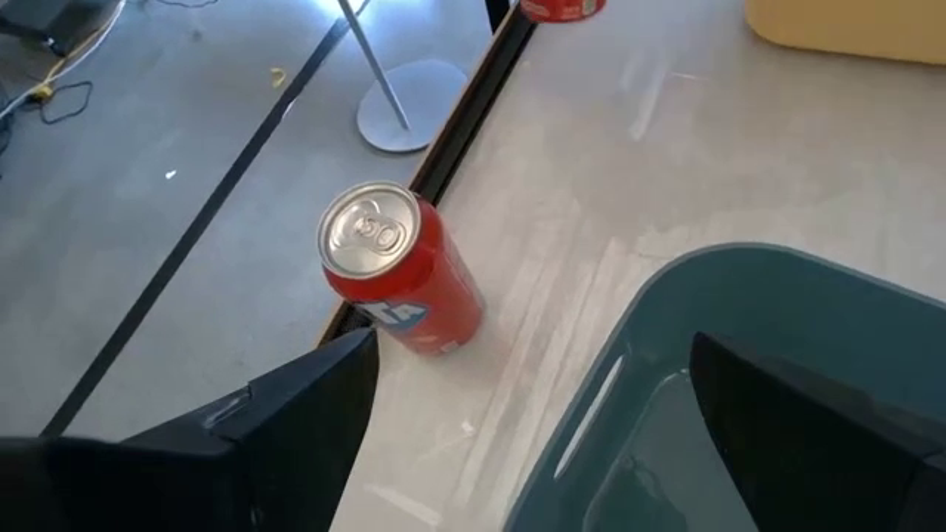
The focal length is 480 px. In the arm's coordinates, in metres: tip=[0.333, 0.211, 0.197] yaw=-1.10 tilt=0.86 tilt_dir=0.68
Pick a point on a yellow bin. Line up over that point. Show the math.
Yellow bin: pixel (878, 28)
Spot straight below the gripper: (557, 421)
Gap right in the image ≈ 0.234 m
Gap up in the image ≈ 0.267 m
Image right, in the arm's axes = (cos(yaw), sin(yaw)) = (cos(-1.10), sin(-1.10)) = (0.454, -0.891)
Image up, in the arm's axes = (-sin(yaw), cos(yaw)) = (0.891, 0.454)
Move = gap right × image right + gap up × image up = 0.234 × (0.454, -0.891) + 0.267 × (0.891, 0.454) = (0.344, -0.087) m
New position = tip + move = (0.333, 0.211) + (0.344, -0.087) = (0.677, 0.124) m
Length of the move = √(0.344² + (-0.087)²) = 0.355 m
Already lined up (within 0.02 m)? 0.355 ≥ 0.02, so no
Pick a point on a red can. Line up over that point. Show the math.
Red can: pixel (392, 265)
Spot straight below the gripper: (557, 421)
Gap right in the image ≈ -0.071 m
Gap up in the image ≈ 0.073 m
Image right, in the arm's axes = (cos(yaw), sin(yaw)) = (cos(-1.10), sin(-1.10)) = (0.454, -0.891)
Image up, in the arm's axes = (-sin(yaw), cos(yaw)) = (0.891, 0.454)
Move = gap right × image right + gap up × image up = -0.071 × (0.454, -0.891) + 0.073 × (0.891, 0.454) = (0.033, 0.096) m
New position = tip + move = (0.333, 0.211) + (0.033, 0.096) = (0.366, 0.307) m
Length of the move = √(0.033² + 0.096²) = 0.102 m
Already lined up (within 0.02 m)? 0.102 ≥ 0.02, so no
